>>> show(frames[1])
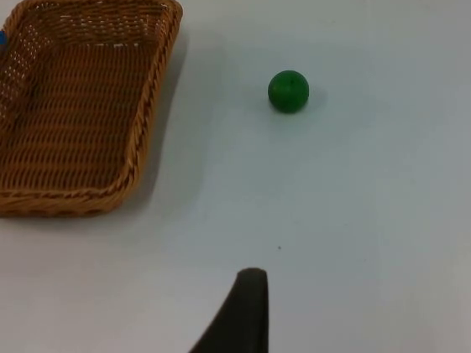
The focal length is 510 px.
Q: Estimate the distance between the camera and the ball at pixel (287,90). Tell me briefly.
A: About 53.0 centimeters from the camera.
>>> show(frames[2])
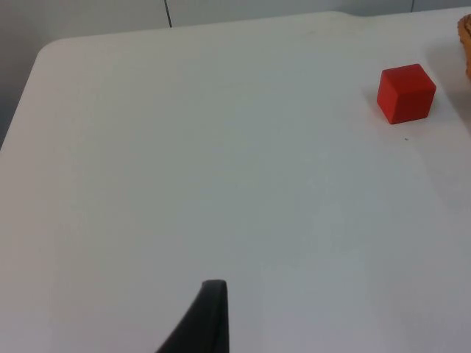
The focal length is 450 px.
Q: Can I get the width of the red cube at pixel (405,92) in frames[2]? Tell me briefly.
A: 7.1 centimeters, roughly.
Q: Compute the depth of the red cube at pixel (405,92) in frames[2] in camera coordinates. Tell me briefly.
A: It's 52.4 centimeters away.
